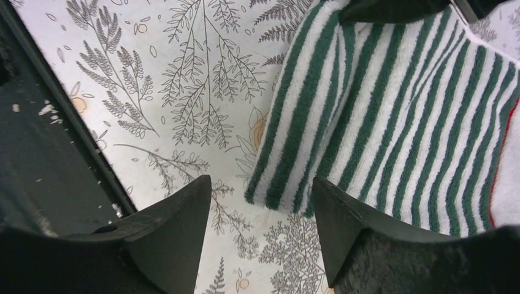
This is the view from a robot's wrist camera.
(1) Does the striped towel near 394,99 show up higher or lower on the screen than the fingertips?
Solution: higher
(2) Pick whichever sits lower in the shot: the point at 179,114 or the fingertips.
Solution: the fingertips
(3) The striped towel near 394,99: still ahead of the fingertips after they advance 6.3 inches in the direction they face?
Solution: no
